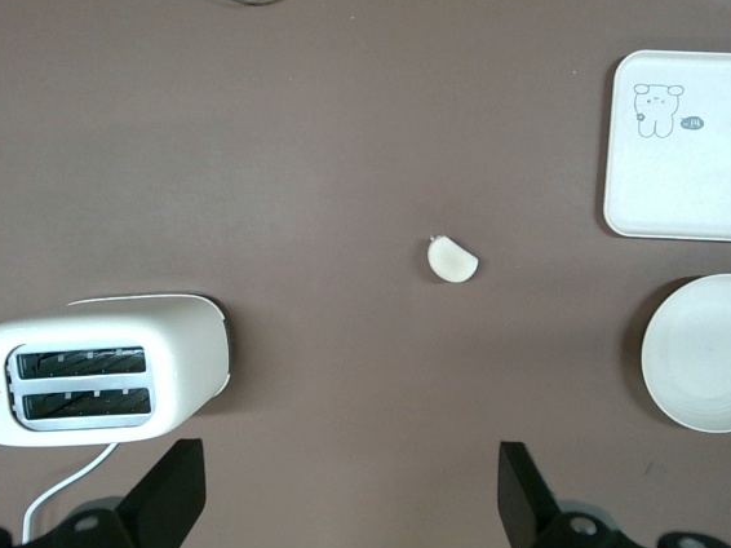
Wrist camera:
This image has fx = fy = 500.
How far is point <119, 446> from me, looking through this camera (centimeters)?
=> 66.4 cm
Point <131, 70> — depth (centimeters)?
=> 62.5 cm
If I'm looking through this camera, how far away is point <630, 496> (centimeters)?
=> 63.5 cm
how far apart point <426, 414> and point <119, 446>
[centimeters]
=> 40.7 cm
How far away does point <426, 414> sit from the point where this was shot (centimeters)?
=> 64.0 cm
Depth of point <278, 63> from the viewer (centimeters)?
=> 61.6 cm
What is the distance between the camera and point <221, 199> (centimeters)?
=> 63.2 cm
